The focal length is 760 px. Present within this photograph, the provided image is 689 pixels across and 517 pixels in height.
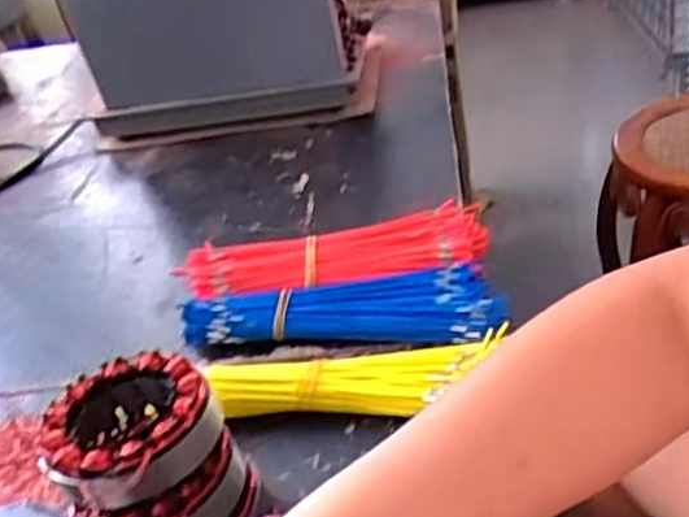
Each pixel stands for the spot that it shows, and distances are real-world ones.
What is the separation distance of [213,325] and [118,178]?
0.392 metres

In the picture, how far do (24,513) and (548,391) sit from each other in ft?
1.321

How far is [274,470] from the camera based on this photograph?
1.687 ft

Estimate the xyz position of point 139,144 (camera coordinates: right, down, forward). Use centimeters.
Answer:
(-24.2, -13.6, 99.5)

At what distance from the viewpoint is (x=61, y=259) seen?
82.2 cm

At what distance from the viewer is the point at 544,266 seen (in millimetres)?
1559

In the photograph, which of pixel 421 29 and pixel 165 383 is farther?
pixel 421 29

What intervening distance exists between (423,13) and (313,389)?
82.6cm

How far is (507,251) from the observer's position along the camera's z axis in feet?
5.178

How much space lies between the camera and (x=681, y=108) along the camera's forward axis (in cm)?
115.5

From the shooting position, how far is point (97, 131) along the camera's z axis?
3.295 feet

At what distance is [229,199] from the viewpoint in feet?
2.729

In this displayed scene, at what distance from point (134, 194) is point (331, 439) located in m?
0.489

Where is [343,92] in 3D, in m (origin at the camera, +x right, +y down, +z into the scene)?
(0.002, -0.198, 0.944)

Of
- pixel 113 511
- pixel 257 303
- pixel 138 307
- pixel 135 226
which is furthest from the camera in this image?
pixel 135 226

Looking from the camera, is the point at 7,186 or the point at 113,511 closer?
the point at 113,511

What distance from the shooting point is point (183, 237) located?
0.813 m

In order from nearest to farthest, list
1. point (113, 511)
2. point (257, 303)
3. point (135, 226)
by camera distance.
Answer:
point (113, 511), point (257, 303), point (135, 226)

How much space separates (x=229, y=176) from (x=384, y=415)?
438mm

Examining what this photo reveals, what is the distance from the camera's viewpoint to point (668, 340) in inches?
10.76

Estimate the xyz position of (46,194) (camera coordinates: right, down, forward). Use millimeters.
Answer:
(-328, -70, 936)

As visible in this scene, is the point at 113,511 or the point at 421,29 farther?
the point at 421,29

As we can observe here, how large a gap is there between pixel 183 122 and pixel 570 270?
796 mm
